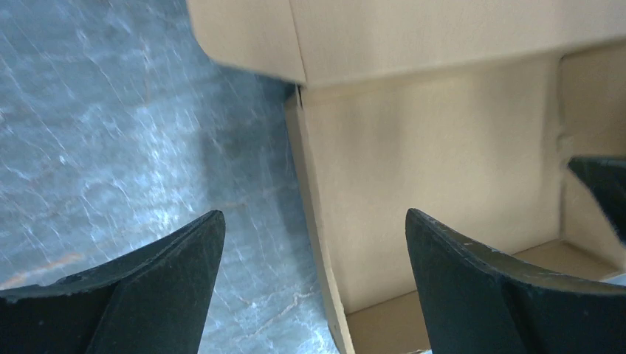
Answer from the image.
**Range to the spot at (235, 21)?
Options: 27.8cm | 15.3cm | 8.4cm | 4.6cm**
15.3cm

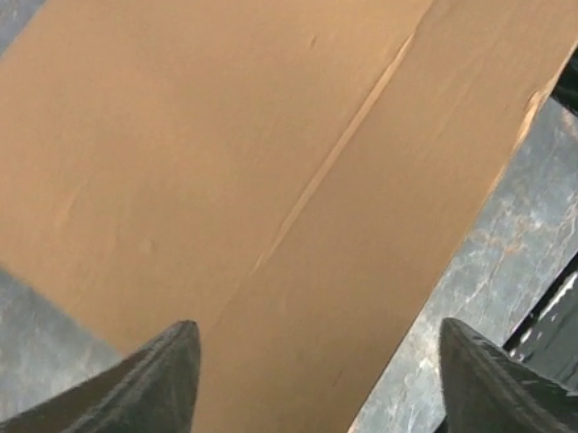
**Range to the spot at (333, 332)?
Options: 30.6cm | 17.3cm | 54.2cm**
17.3cm

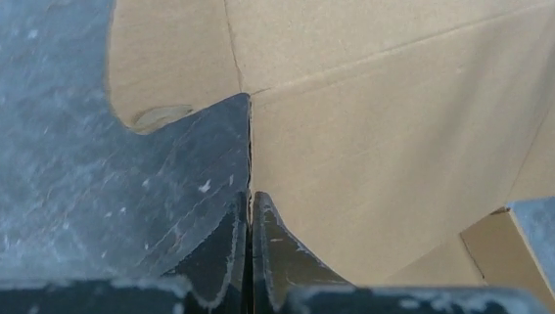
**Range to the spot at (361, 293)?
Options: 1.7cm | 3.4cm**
3.4cm

